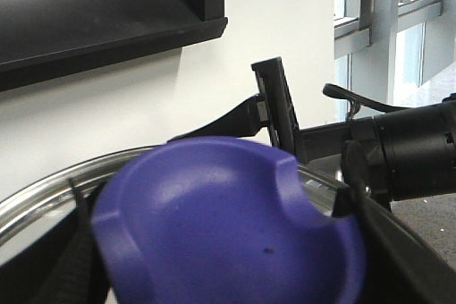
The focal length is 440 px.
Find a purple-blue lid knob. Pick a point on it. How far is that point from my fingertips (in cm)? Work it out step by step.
Where the fingertips would meet: at (227, 215), depth ≈ 11.6 cm
Purple-blue lid knob: at (209, 233), depth ≈ 9.6 cm
Ahead = object depth - fingertip depth = 9.6 - 11.6 = -2.0 cm
Right of the fingertips ≈ -0.4 cm
Down from the fingertips ≈ -0.2 cm
Total distance = √(ahead² + right² + down²) = √((-2.0)² + (-0.4)² + (-0.2)²) = 2.0 cm
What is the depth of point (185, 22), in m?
0.477
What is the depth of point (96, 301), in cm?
9.5
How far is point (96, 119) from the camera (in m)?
0.473
